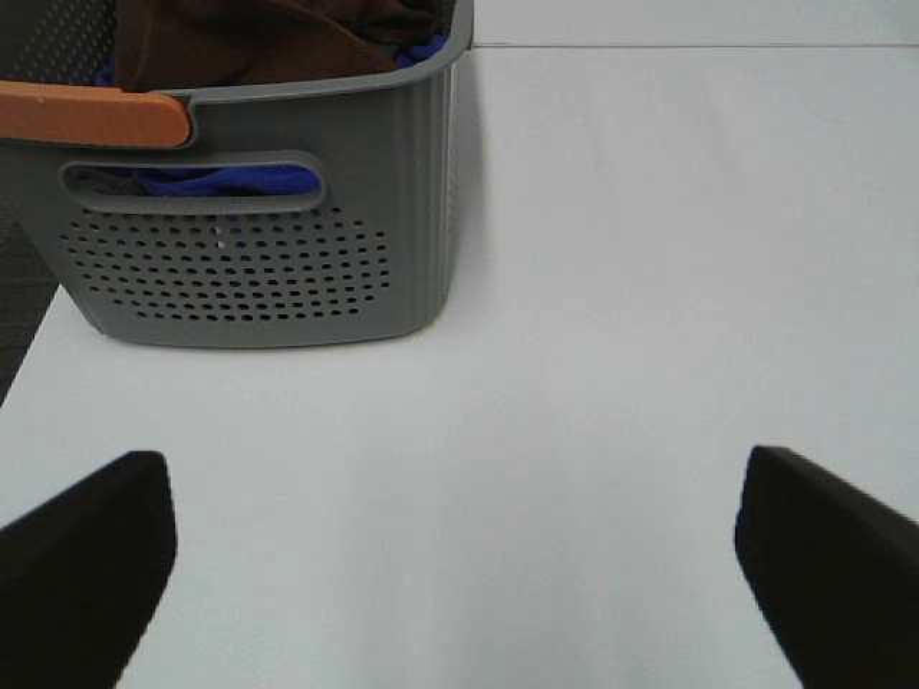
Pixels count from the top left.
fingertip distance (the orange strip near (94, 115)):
9.9 inches.
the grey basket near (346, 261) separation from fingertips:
10.9 inches.
